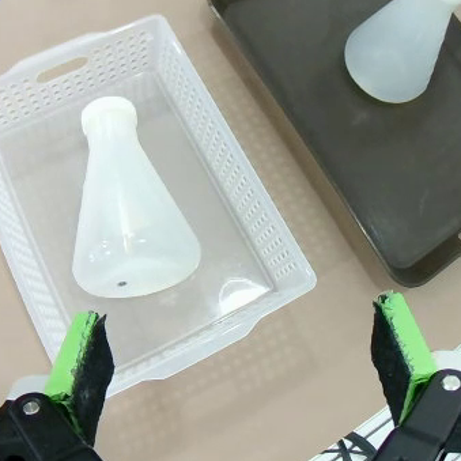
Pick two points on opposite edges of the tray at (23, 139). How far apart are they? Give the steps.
True span ≈ 21.1 cm
Edges: (10, 264), (237, 143)
Span in pixels = √((237 - 10)² + (264 - 143)²) = 257 px
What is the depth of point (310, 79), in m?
0.529
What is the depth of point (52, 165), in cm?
46.4
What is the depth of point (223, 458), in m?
0.396
